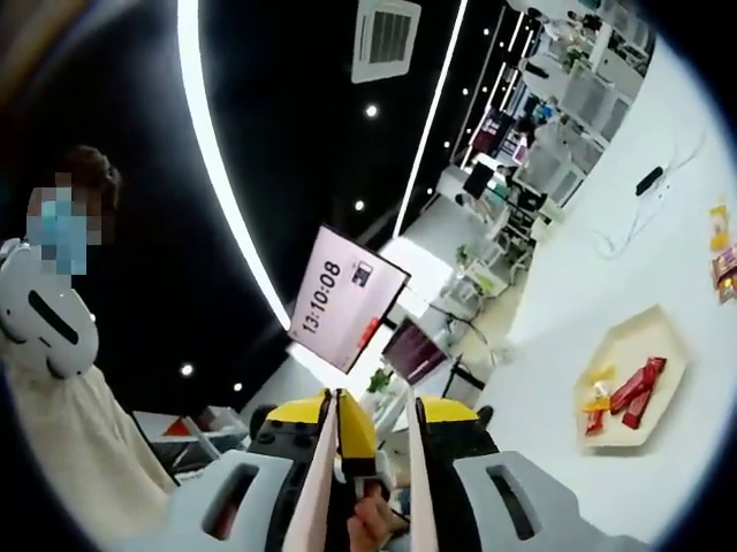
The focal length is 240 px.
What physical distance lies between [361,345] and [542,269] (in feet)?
2.58

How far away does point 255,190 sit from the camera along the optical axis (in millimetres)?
1929

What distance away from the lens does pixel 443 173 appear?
575.1cm

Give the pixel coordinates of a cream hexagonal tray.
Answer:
(659, 345)

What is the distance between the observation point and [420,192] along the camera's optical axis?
559.6 centimetres

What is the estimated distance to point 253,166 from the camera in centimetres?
173.6

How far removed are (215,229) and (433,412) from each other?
2.46 meters

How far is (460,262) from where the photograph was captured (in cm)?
424.9

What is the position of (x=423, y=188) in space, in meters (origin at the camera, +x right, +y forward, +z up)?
(1.232, 5.544, 2.384)

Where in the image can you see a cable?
(648, 181)

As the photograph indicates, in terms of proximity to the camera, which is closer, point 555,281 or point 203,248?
point 555,281

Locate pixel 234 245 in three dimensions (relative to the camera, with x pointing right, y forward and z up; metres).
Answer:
(-1.452, 2.243, 0.419)

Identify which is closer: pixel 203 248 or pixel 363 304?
pixel 363 304

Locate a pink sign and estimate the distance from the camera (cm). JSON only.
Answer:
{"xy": [346, 301], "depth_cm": 89.3}

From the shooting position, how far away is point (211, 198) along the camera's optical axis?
1.69 meters

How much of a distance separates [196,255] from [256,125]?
1321mm

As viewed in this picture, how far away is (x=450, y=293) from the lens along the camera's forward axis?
4.70 m

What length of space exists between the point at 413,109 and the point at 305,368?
474.1 cm

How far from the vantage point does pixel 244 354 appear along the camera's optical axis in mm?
3463

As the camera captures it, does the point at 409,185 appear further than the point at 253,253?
Yes
